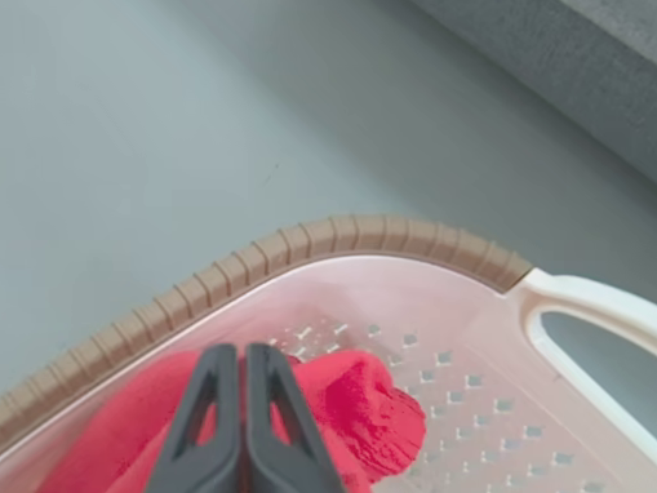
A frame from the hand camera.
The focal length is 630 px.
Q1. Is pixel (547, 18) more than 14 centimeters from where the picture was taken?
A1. yes

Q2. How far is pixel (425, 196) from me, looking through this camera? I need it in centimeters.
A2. The camera is 44.1 centimeters from pixel (425, 196).

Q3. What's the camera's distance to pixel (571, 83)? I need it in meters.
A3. Pixel (571, 83) sits about 0.377 meters away.

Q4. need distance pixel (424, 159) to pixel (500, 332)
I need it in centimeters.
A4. ~26.1 centimeters

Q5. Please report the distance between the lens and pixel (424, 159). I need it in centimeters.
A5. It's 45.6 centimeters away.

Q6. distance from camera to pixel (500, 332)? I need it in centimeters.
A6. 21.1 centimeters, roughly.

